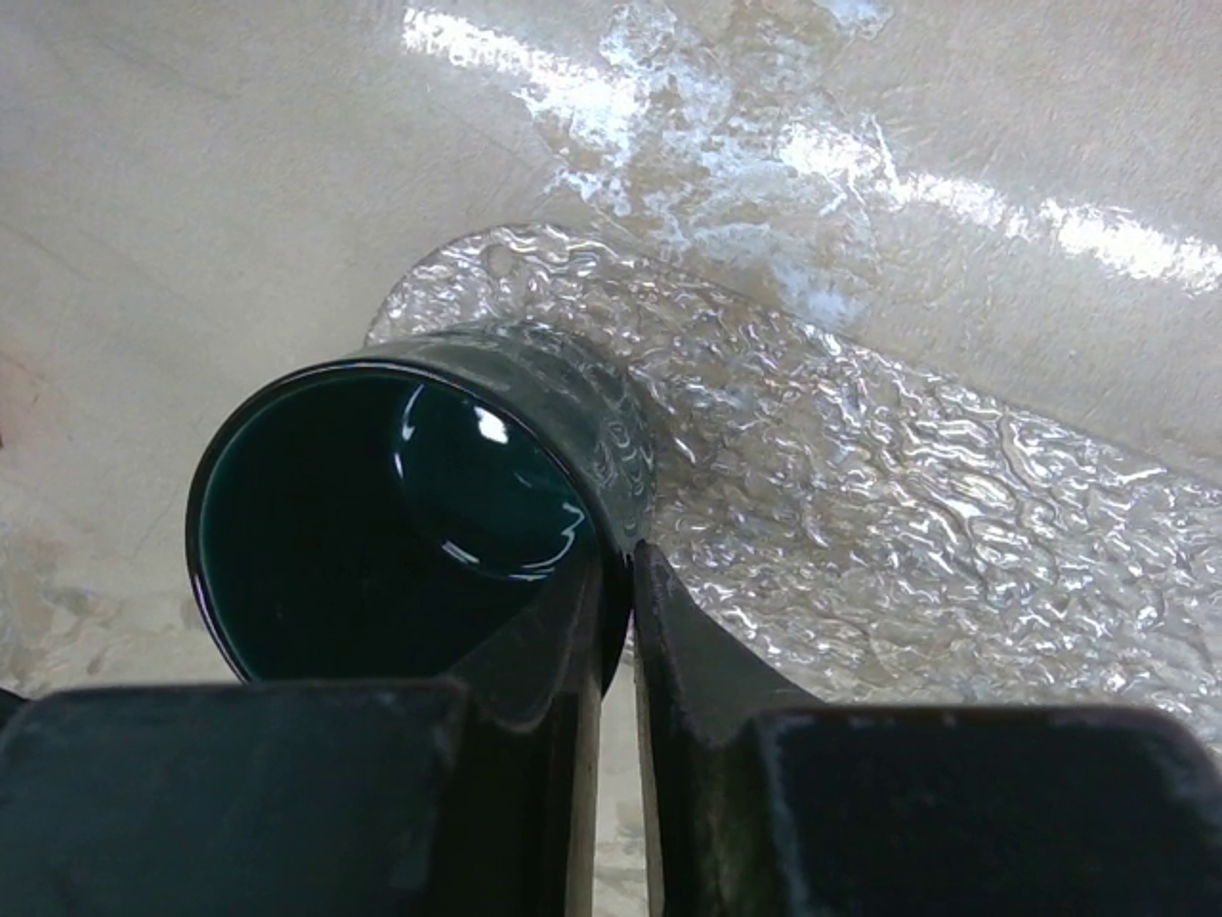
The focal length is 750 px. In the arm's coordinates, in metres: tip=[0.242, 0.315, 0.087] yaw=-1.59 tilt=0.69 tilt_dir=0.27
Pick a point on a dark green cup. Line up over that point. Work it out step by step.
Dark green cup: at (392, 497)
Going straight down, the gripper lands at: (619, 560)
Error right in the image ≈ -0.070 m
Error up in the image ≈ 0.001 m
Image right, in the arm's axes = (cos(yaw), sin(yaw)) = (cos(-1.59), sin(-1.59)) = (-0.019, -1.000)
Image up, in the arm's axes = (-sin(yaw), cos(yaw)) = (1.000, -0.019)
Move = error right × image right + error up × image up = -0.070 × (-0.019, -1.000) + 0.001 × (1.000, -0.019) = (0.002, 0.070) m
Target = tip + move = (0.242, 0.315) + (0.002, 0.070) = (0.244, 0.385) m
Length of the move = √(0.002² + 0.070²) = 0.070 m
Lined up before the move (within 0.02 m)? 0.070 ≥ 0.02, so no
